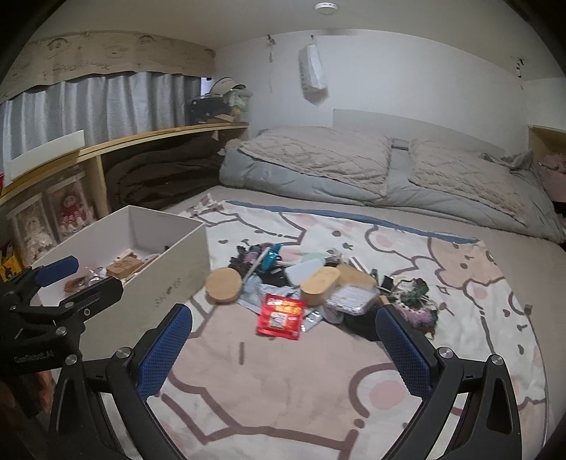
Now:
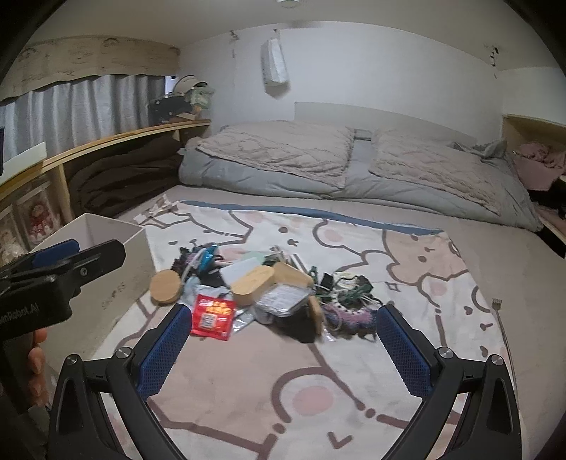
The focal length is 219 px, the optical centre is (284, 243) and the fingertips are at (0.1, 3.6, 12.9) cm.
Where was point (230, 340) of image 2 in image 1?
[300, 339]
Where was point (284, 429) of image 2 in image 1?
[364, 423]
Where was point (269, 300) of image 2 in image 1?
[340, 300]
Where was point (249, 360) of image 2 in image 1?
[323, 358]
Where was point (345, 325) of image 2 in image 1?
[410, 323]
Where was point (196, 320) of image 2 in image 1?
[265, 320]
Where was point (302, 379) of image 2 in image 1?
[376, 375]
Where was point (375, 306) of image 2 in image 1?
[433, 307]
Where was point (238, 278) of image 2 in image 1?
[305, 278]
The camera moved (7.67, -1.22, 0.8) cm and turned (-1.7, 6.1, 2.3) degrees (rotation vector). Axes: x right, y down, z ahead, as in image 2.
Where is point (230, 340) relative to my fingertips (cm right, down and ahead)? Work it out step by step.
Match in image 1: (300, 339)
Lens distortion: too large to triangulate
Estimated depth: about 29.1 cm
Right of the camera: about -7.9 cm
Down from the camera: about 14.1 cm
From the fingertips = (right, down, depth) - fingertips = (-7.9, 14.1, 29.1) - (0.1, 3.6, 12.9) = (-8.0, 10.5, 16.2) cm
Between the fingers? no
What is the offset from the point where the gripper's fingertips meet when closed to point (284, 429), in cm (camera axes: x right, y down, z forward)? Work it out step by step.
Match in image 1: (364, 423)
Lens distortion: too large to triangulate
Estimated depth: about 17.5 cm
Right of the camera: about 0.0 cm
Down from the camera: about 20.2 cm
From the fingertips = (right, down, depth) - fingertips = (0.0, 20.2, 17.5) - (0.1, 3.6, 12.9) = (-0.1, 16.6, 4.6) cm
Between the fingers? no
